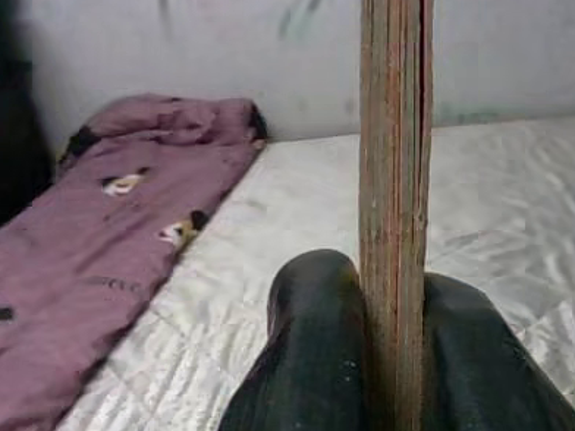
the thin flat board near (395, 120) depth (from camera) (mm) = 79
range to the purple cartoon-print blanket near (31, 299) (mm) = 928
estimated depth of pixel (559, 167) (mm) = 1063
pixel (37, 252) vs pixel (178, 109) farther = pixel (178, 109)
